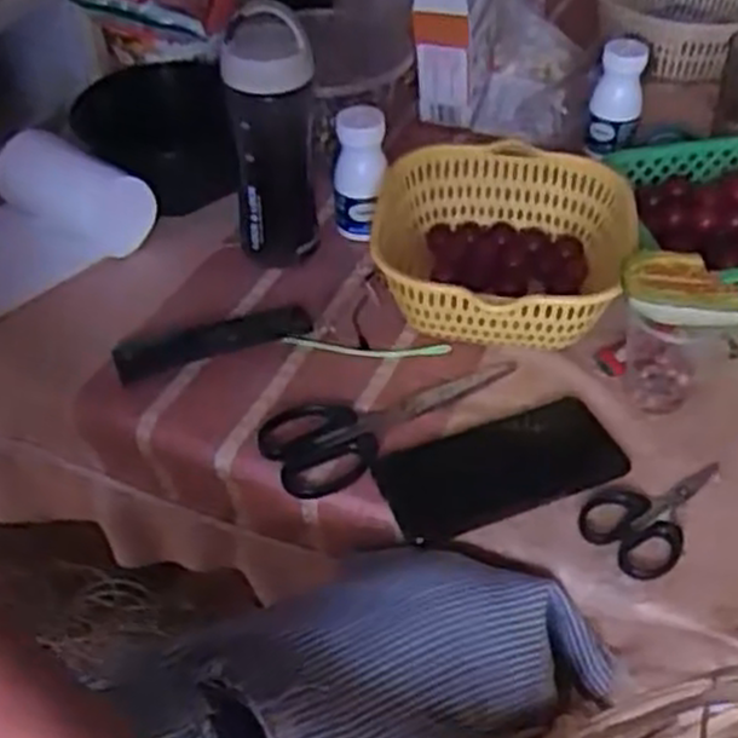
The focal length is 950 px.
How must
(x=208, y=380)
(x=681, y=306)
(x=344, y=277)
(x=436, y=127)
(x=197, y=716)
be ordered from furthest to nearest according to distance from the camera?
(x=436, y=127), (x=344, y=277), (x=208, y=380), (x=681, y=306), (x=197, y=716)

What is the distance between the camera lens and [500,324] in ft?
2.237

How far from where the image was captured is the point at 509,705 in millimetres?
523

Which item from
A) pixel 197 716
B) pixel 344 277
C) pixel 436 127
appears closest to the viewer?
pixel 197 716

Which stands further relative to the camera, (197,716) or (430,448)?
(430,448)

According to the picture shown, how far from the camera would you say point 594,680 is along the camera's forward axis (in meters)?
0.608

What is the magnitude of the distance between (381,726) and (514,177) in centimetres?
47.1

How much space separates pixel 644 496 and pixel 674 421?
0.267 ft

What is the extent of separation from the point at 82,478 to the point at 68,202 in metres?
0.236

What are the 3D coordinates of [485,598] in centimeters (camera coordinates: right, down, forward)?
(6.8, 13.3, 54.8)

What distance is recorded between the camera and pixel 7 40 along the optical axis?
1.080 meters

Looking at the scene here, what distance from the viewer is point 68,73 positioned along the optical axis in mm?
1086

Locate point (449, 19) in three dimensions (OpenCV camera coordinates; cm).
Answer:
(7.3, -31.5, 84.7)

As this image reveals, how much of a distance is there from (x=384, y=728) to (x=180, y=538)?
0.321m

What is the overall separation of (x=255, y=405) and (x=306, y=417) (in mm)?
39

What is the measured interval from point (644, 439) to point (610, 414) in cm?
3.0

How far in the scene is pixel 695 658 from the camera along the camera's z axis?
58.1 cm

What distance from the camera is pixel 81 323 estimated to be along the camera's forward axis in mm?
750

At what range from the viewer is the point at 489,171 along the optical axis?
2.604 ft

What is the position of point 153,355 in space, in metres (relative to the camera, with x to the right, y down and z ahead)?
(-0.161, -0.010, 0.708)

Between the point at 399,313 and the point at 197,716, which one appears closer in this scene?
the point at 197,716

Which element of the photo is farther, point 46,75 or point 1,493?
point 46,75

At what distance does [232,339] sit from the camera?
0.718m
